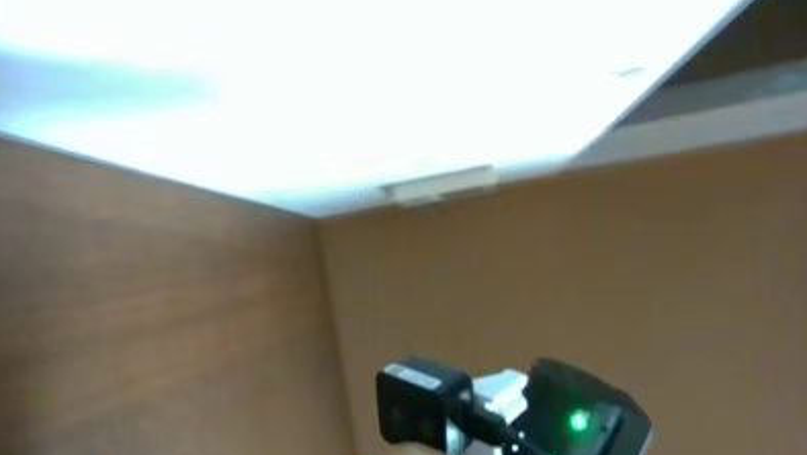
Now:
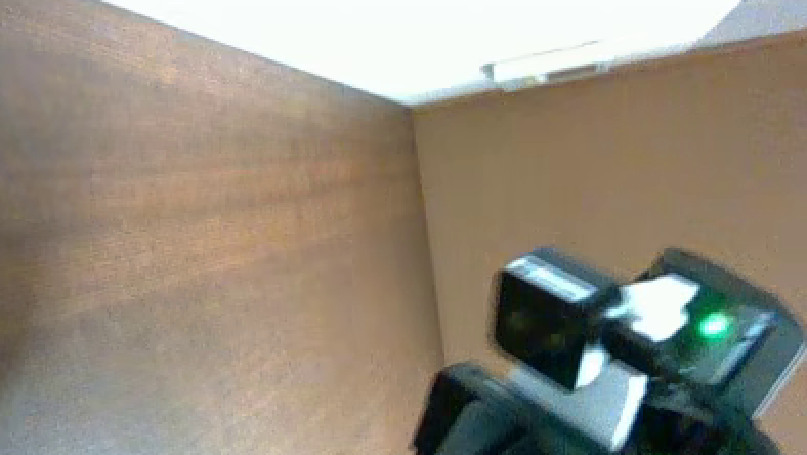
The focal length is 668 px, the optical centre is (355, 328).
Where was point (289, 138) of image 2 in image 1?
[212, 259]
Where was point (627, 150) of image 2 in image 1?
[512, 259]
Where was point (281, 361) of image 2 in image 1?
out of view
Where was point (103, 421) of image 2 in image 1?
out of view
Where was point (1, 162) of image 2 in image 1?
out of view
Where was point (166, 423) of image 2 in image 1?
out of view
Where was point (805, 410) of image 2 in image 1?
out of view
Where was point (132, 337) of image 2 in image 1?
out of view
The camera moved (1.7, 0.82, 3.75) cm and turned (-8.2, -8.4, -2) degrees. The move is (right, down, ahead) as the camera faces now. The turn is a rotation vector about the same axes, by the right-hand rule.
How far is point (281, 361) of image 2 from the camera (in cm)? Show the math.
Match in image 1: out of view, so can't triangulate
Estimated depth ~ 48.6 cm
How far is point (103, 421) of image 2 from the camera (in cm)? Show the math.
Match in image 1: out of view, so can't triangulate
Estimated depth ~ 30.6 cm
